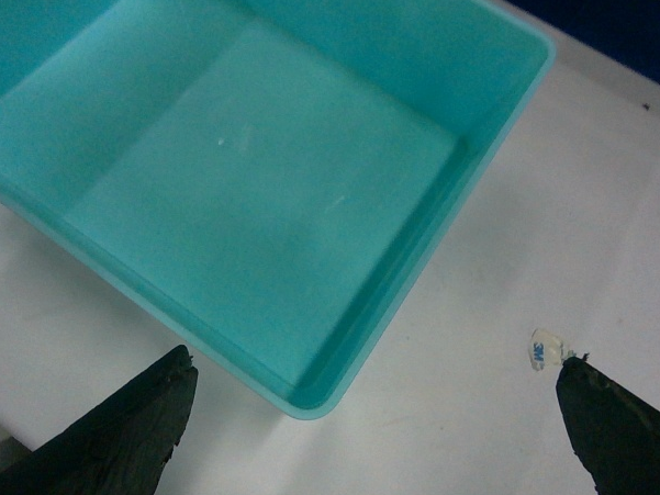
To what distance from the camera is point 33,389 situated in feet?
0.852

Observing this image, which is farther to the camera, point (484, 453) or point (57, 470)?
point (484, 453)

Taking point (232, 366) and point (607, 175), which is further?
point (607, 175)

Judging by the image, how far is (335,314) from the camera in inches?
11.28

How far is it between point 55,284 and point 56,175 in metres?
0.079

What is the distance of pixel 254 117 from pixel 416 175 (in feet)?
0.420

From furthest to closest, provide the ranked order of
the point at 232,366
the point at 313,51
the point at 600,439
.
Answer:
the point at 313,51, the point at 232,366, the point at 600,439

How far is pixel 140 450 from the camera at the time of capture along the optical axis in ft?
0.260

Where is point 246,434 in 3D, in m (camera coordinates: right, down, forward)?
(-0.049, 0.111, 0.259)

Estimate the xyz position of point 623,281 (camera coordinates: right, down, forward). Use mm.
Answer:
(212, 25, 315)

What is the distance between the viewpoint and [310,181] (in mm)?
320

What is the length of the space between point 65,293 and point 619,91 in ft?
1.517

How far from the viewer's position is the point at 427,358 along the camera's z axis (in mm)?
281

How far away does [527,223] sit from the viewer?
0.325 meters

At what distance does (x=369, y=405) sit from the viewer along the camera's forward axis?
0.268 metres

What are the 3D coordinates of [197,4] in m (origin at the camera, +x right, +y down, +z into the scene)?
(-0.108, -0.197, 0.368)

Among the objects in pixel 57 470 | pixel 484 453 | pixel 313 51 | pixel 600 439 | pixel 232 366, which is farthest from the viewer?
pixel 313 51

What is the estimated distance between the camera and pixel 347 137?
1.099 ft

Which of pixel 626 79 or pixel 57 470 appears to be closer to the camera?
pixel 57 470

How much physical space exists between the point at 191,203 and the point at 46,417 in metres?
0.155

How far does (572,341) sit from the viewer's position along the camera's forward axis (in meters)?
0.294

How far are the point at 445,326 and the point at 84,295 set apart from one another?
0.232 meters

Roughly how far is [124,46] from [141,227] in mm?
154
